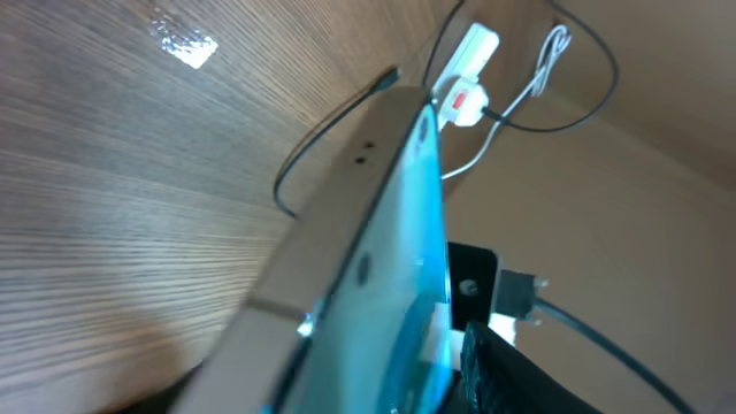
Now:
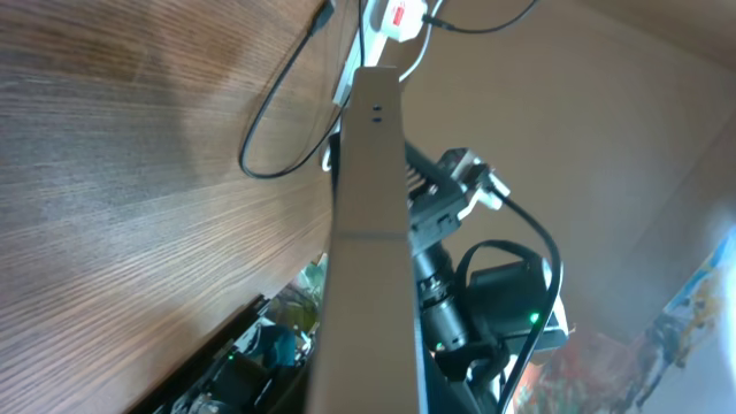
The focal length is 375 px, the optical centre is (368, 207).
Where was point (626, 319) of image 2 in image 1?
out of view
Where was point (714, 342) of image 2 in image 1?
out of view
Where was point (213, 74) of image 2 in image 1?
[272, 91]
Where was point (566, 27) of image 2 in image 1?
[627, 161]
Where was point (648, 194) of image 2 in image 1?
[715, 358]
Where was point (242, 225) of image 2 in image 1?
[259, 259]
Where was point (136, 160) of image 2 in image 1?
[177, 141]
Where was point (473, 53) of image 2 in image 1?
[528, 168]
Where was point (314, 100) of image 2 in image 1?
hidden
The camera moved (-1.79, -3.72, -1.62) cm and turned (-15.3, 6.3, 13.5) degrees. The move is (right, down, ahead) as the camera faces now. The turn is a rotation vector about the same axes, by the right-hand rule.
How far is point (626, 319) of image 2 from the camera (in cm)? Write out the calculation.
Match in image 1: out of view, so can't triangulate
Estimated depth ≈ 88.3 cm
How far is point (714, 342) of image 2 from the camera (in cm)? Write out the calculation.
Match in image 1: out of view, so can't triangulate
Estimated depth ≈ 219.8 cm
